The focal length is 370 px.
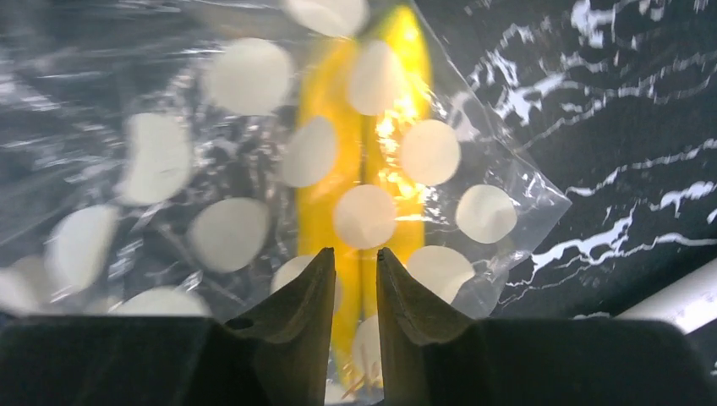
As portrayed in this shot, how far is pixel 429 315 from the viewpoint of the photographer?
0.079m

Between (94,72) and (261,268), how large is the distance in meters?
0.144

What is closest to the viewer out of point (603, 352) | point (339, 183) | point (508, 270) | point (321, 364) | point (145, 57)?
point (603, 352)

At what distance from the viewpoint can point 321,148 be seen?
179 millimetres

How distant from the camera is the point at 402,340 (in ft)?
0.247

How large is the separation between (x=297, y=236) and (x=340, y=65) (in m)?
0.087

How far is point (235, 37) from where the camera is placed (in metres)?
0.195

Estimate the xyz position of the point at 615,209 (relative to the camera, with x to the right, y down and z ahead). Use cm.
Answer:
(15.4, 0.1, 21.9)

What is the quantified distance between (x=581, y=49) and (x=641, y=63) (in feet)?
0.110

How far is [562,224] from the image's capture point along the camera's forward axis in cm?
22.3

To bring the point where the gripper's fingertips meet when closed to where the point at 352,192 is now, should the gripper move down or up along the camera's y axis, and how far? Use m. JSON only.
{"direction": "up", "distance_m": 0.024}

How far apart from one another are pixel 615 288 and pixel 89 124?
33.2 cm

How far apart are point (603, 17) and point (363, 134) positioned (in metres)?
0.141

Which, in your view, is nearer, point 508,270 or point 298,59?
point 298,59

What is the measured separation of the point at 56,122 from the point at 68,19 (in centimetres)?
5.5

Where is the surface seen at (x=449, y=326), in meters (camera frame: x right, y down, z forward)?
(0.018, 0.024, 0.073)

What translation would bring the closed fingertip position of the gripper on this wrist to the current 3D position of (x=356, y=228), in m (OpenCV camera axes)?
(0.007, -0.007, 0.026)

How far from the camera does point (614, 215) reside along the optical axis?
0.220m

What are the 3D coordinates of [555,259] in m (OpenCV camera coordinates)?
(0.124, 0.033, 0.229)

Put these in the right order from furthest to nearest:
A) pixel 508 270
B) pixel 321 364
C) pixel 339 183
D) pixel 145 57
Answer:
1. pixel 508 270
2. pixel 145 57
3. pixel 339 183
4. pixel 321 364

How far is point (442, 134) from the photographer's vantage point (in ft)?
0.579

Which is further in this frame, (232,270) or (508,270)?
(508,270)

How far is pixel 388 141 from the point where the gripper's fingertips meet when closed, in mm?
58

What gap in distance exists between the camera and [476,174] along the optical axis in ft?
0.667

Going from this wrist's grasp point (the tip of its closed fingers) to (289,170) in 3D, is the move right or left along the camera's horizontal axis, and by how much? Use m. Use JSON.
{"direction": "left", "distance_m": 0.027}

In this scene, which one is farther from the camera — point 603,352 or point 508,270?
point 508,270

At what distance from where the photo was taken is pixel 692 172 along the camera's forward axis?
0.210 metres
